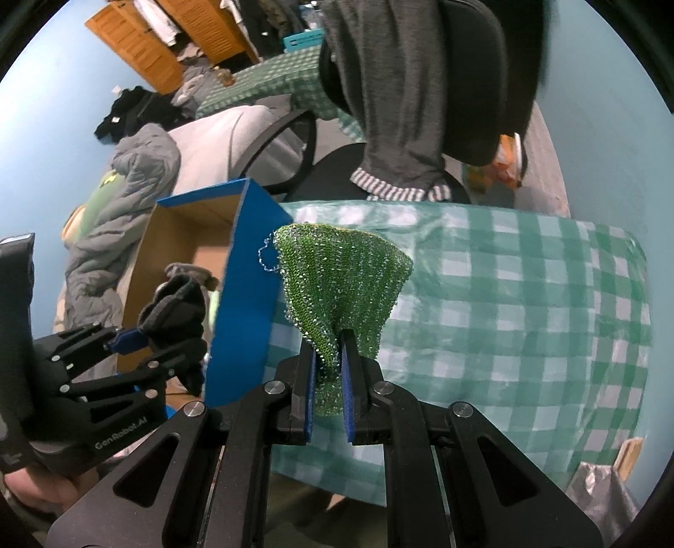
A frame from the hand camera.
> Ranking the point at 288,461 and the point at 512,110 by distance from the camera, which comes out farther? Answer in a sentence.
Between the point at 288,461 and the point at 512,110, the one lying at greater depth is the point at 512,110.
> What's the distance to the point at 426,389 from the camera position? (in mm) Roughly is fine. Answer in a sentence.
In this image, the depth of the point at 426,389 is roughly 253mm.
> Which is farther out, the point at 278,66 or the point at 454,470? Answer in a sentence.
Comparing the point at 278,66 with the point at 454,470, the object at greater depth is the point at 278,66.
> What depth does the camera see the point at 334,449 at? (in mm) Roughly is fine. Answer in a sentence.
The z-distance from the camera to the point at 334,449 is 264mm.
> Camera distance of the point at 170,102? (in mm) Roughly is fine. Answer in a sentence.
In this image, the depth of the point at 170,102 is roughly 1468mm.
